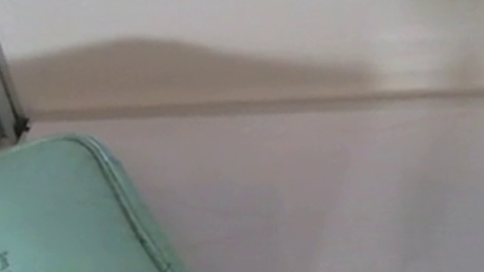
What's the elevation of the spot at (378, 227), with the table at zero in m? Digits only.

0.000

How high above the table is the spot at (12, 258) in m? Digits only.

0.091

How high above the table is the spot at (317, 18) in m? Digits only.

0.072

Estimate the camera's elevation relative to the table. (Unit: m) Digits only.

0.372

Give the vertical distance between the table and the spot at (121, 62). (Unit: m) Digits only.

0.039

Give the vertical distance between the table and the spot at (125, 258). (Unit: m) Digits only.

0.089

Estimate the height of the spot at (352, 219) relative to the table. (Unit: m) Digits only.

0.000

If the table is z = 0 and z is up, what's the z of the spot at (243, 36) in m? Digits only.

0.059

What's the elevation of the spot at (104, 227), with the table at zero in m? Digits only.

0.090

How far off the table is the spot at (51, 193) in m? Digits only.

0.093

